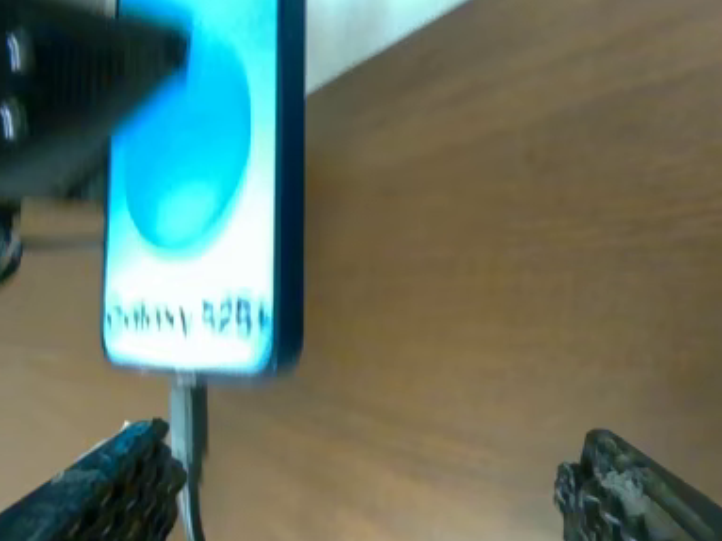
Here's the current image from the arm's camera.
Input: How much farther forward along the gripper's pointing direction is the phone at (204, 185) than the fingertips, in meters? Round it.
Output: 0.07 meters
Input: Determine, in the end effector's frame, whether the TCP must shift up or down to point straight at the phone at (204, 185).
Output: Up
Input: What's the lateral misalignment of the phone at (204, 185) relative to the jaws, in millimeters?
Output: Left by 42 millimeters
